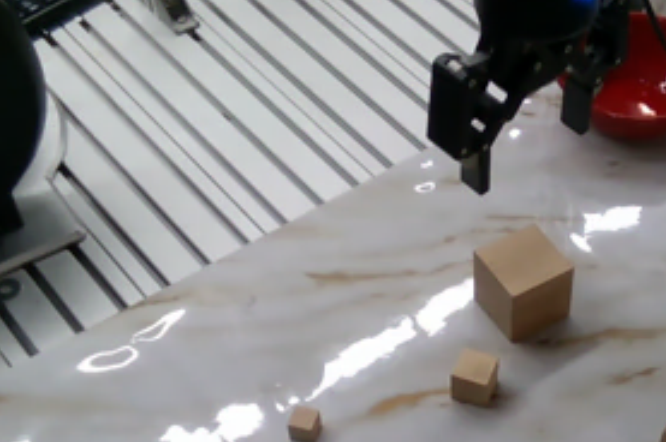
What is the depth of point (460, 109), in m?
0.658
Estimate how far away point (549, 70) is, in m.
0.694
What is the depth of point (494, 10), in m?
0.637
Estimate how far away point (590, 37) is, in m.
0.734
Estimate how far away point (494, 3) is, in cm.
63.3
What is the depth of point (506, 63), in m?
0.662
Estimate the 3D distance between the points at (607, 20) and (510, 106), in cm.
8.8
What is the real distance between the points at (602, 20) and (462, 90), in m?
0.119
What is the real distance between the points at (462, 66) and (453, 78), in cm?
0.9
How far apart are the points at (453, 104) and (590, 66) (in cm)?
10.7
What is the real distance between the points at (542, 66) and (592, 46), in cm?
8.4
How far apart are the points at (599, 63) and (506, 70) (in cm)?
9.6
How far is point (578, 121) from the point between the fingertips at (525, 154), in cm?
4.5
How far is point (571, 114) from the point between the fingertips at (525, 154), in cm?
4.5
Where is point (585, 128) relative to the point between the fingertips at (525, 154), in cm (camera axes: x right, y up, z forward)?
4.1, 2.0, 0.9
